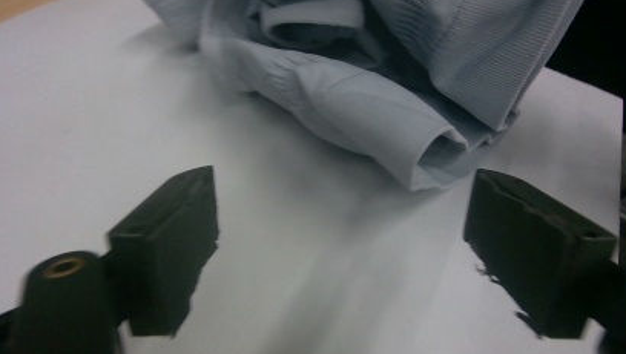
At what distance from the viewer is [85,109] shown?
0.24m

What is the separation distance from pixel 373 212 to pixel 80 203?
0.577ft

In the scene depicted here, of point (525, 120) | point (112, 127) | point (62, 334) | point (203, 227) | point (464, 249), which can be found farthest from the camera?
point (525, 120)

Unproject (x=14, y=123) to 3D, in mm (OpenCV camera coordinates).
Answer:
(-202, -36, 223)

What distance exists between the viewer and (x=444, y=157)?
0.650 feet

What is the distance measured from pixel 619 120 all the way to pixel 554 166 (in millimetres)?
102

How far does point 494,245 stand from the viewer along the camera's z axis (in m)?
0.09

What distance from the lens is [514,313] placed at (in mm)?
183

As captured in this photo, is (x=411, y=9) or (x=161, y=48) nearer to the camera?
(x=411, y=9)

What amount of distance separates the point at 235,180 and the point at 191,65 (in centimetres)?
12.4

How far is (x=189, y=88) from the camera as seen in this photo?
0.848ft

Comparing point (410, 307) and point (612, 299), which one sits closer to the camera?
point (612, 299)

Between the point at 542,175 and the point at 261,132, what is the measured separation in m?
0.21

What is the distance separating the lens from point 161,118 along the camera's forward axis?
0.24 metres

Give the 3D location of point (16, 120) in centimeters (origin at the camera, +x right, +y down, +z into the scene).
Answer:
(-20.2, -3.9, 22.4)

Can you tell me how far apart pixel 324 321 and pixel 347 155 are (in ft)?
0.37

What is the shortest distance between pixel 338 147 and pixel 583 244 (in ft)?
0.60

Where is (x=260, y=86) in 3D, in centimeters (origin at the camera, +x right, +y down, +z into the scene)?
(-3.2, -5.4, 20.0)

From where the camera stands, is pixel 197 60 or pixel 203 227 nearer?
pixel 203 227

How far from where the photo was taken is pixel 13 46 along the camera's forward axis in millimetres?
267

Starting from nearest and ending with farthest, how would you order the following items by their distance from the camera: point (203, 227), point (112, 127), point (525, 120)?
point (203, 227), point (112, 127), point (525, 120)

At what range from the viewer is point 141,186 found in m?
0.20

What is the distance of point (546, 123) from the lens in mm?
278
